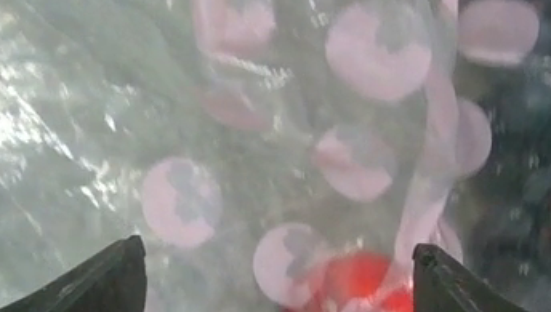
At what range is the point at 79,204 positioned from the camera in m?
0.240

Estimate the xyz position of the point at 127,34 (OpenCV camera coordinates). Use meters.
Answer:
(-0.050, -0.041, 0.237)

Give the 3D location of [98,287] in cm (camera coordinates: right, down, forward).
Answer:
(-3.0, 2.2, 11.8)

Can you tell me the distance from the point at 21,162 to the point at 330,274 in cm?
11.1

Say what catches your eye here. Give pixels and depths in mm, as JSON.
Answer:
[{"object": "pink-dotted bag", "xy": [10, 32], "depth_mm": 233}]

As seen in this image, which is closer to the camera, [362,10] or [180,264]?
[362,10]

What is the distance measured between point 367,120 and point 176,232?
0.215 feet

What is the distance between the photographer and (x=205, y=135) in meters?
0.242

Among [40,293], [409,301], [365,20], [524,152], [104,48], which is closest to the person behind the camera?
[40,293]

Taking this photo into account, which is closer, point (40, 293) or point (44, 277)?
point (40, 293)

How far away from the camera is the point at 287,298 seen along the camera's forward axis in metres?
0.211

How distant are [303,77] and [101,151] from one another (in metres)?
0.092

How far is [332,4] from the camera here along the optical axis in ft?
0.565

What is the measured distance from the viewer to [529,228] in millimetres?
217

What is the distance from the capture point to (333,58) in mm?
172

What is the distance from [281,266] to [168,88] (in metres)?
0.074

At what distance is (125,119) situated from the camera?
239mm

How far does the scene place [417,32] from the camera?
17.1 cm
